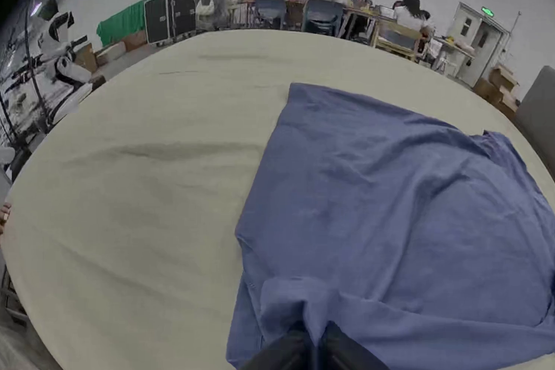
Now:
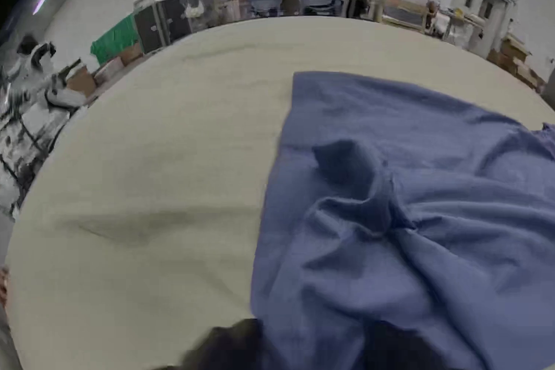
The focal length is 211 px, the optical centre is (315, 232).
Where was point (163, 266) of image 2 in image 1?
[204, 166]
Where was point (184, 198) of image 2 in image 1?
[220, 137]
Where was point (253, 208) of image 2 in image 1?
[261, 145]
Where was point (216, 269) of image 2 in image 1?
[238, 167]
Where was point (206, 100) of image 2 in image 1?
[230, 89]
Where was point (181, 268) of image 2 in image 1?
[216, 167]
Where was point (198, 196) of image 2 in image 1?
[229, 137]
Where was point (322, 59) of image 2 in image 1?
[312, 73]
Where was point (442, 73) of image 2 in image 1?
[403, 91]
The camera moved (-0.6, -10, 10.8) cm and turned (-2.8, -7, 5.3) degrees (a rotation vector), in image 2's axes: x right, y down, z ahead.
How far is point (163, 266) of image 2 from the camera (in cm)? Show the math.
Match in image 1: (204, 166)
Lens distortion: too large to triangulate
Depth by eye ≈ 12.0 cm
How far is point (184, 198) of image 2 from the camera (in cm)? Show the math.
Match in image 1: (220, 137)
Lens distortion: too large to triangulate
Depth by eye ≈ 14.3 cm
